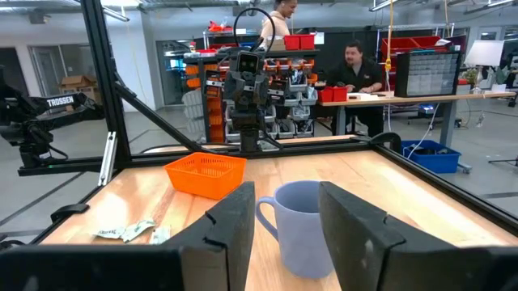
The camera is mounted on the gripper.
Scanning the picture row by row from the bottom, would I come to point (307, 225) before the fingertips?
yes
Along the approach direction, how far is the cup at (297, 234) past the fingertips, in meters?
approx. 0.148 m
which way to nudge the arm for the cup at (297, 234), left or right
right
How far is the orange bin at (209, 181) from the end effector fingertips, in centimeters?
approx. 41.6 cm
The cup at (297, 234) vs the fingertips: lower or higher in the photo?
lower
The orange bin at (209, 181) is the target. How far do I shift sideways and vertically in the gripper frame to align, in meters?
left: 0.111 m and down: 0.184 m
